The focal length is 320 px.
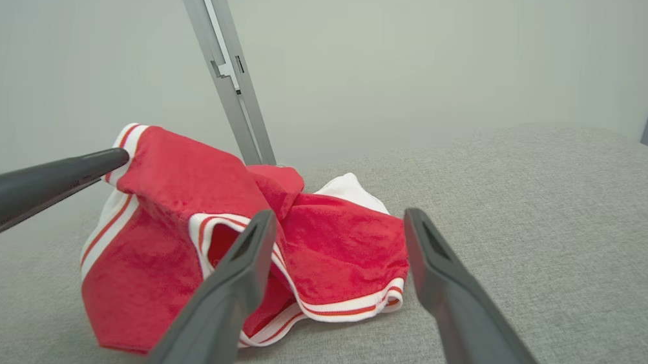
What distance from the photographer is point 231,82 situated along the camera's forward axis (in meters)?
0.712

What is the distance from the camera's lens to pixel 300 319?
0.747 ft

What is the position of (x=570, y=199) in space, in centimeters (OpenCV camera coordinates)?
(22.7, 1.6, 28.8)

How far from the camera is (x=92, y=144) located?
773 mm

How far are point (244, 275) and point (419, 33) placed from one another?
0.707 metres

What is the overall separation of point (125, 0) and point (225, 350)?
785 mm

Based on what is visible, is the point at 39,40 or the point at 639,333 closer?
the point at 639,333

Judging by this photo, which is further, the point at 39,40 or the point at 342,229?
the point at 39,40

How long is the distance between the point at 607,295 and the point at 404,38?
0.601 m

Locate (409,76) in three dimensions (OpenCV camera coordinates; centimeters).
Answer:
(18.7, -23.1, 70.7)

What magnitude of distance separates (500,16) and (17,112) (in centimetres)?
109.8

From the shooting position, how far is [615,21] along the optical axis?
655 millimetres

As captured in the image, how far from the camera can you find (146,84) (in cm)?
71.2

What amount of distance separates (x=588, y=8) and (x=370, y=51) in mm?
456

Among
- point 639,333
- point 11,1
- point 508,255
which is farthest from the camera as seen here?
point 11,1

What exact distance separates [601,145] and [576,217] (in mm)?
174

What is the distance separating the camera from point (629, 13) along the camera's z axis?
0.646 meters

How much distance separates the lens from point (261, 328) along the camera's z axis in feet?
0.674

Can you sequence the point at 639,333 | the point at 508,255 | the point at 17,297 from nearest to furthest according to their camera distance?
the point at 639,333 → the point at 508,255 → the point at 17,297

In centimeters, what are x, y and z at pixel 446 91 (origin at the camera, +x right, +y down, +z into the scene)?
(27.7, -20.4, 72.3)

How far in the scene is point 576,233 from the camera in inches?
9.87

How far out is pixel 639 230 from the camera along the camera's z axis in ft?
0.799
